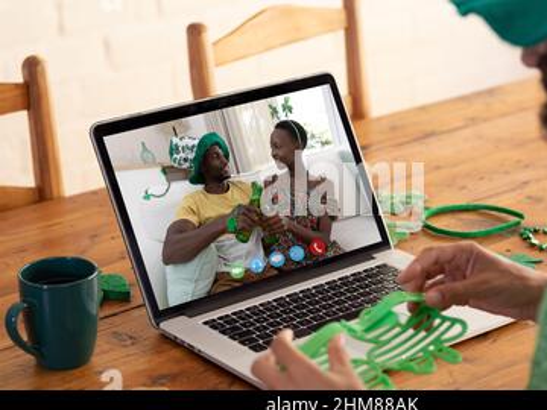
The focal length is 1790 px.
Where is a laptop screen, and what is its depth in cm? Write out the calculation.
Location: (239, 190)
Opposite edges: (117, 208), (363, 172)
Size in the image = sqrt((363 - 117)**2 + (208 - 172)**2) = 249 px
Physical size ~ 28.7 cm
Distance = focal length * physical size / size in the image = 1790 * 28.7 / 249 = 206.3 cm
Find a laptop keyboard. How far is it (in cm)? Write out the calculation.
Location: (307, 307)
Opposite edges: (208, 327), (395, 278)
Size in the image = sqrt((395 - 208)**2 + (327 - 278)**2) = 193 px
Physical size ~ 21.5 cm
Distance = focal length * physical size / size in the image = 1790 * 21.5 / 193 = 199.4 cm
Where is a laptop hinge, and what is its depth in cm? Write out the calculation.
Location: (272, 284)
Opposite edges: (173, 315), (377, 251)
Size in the image = sqrt((377 - 173)**2 + (315 - 251)**2) = 214 px
Physical size ~ 24.3 cm
Distance = focal length * physical size / size in the image = 1790 * 24.3 / 214 = 203.3 cm
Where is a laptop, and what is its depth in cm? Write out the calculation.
Location: (262, 280)
Opposite edges: (91, 128), (468, 337)
Size in the image = sqrt((468 - 91)**2 + (337 - 128)**2) = 431 px
Physical size ~ 48.9 cm
Distance = focal length * physical size / size in the image = 1790 * 48.9 / 431 = 203.1 cm
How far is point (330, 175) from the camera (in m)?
2.148
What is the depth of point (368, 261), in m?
2.119
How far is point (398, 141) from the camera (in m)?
2.582
